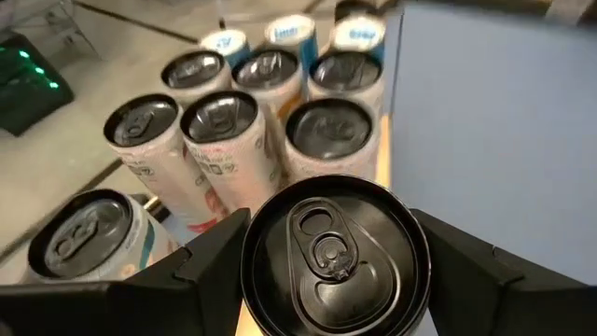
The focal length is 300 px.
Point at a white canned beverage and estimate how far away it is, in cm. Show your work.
Location: (222, 121)
Edges: (204, 171), (266, 131)
Size in the image = √((266 - 204)² + (171 - 131)²) = 74 px
Real size ≈ 5.2 cm
Distance = focal length · real size / size in the image = 300 · 5.2 / 74 = 21.1 cm
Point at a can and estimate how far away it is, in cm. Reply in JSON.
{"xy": [142, 130], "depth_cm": 20.8}
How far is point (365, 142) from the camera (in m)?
0.17
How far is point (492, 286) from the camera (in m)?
0.06
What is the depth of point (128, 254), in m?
0.16
